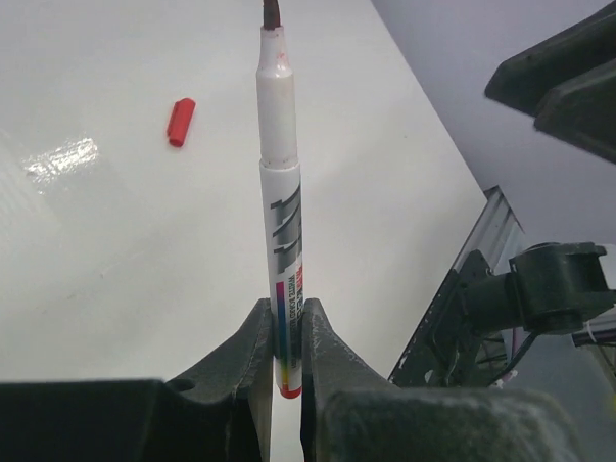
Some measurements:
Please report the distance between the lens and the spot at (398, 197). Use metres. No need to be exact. 0.49 metres
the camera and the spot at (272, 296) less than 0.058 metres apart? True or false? false
